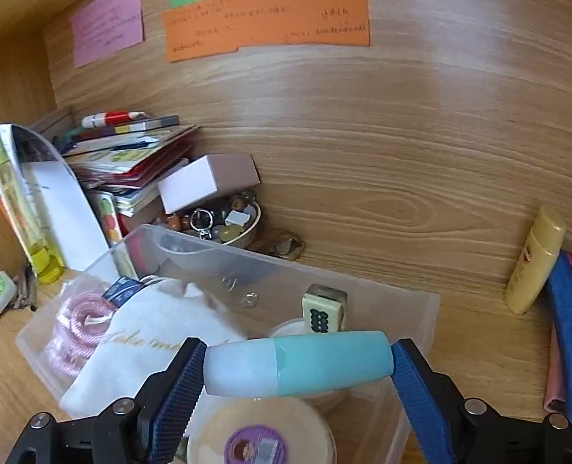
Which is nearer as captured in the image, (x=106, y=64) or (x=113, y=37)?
(x=113, y=37)

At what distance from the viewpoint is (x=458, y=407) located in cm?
6.5

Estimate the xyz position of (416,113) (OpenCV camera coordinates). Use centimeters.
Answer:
(10.5, -10.0, 22.7)

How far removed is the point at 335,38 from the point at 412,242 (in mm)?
202

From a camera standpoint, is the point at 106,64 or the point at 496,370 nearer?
the point at 496,370

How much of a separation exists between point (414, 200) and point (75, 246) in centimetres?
36.8

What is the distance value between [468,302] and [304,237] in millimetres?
180

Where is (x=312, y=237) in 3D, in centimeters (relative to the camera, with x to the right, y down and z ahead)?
(2.8, 0.5, 32.9)

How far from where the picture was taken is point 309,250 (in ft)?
1.10

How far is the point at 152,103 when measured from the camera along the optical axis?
1.027 ft

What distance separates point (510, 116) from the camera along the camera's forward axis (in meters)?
0.19

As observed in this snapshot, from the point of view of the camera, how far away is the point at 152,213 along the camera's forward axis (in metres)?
0.29

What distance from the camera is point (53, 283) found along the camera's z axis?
1.048 ft

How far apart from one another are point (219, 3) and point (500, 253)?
0.36m

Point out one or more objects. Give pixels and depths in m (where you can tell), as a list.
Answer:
- teal tube (302,363): 0.102 m
- clear bin (413,319)

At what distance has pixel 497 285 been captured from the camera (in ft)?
0.85

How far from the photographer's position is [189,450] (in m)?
0.11

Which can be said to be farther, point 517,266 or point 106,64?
point 106,64
